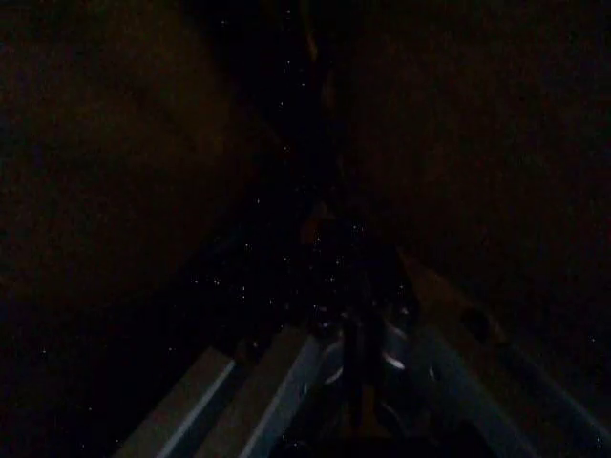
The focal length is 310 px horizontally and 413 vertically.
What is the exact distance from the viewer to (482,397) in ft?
0.20
